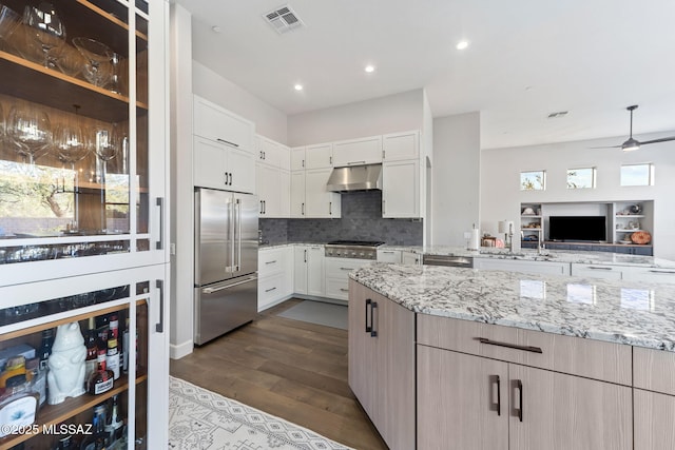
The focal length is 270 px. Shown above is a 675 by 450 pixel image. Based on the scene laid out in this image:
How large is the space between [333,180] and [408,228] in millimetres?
1427

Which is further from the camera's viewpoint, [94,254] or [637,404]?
[94,254]

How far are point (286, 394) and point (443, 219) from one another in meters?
4.17

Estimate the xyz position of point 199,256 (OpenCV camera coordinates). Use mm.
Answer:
(-1364, 314, 2654)

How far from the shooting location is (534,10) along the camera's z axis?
248 cm

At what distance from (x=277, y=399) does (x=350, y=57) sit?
3573 millimetres

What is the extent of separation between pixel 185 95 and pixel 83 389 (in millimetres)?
2420

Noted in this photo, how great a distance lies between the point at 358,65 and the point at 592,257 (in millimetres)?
3486

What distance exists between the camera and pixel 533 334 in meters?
1.02

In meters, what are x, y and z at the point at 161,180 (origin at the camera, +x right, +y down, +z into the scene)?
(-0.86, -0.22, 1.31)

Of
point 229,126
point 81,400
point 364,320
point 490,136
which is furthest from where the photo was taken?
point 490,136

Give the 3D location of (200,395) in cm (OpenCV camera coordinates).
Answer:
(-99, 124, 195)

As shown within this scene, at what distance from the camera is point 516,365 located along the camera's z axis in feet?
3.44

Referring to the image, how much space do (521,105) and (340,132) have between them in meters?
3.23

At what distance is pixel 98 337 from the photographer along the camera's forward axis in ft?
3.90

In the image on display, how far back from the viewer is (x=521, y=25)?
2.69 m

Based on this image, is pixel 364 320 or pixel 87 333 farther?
pixel 364 320

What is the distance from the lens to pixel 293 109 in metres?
4.77

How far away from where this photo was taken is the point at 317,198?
4410 mm

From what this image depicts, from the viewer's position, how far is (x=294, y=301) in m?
4.26

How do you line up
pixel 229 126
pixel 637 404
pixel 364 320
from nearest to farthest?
pixel 637 404, pixel 364 320, pixel 229 126

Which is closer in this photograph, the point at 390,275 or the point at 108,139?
the point at 108,139

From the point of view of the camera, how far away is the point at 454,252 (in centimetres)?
332
